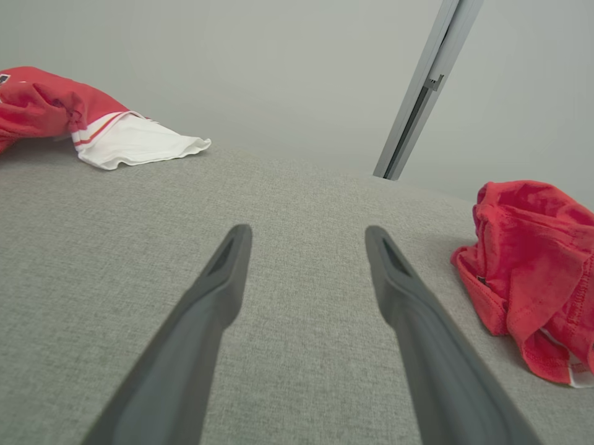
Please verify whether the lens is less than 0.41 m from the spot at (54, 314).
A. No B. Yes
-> B
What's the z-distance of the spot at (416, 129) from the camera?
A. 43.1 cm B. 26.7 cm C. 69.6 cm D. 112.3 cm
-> C
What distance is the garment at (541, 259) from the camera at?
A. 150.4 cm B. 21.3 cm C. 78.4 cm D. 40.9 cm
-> B
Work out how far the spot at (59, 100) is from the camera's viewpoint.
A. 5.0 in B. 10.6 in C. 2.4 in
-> B
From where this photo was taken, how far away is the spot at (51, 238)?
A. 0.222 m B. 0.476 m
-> A
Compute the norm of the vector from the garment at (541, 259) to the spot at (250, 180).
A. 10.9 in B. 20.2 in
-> A
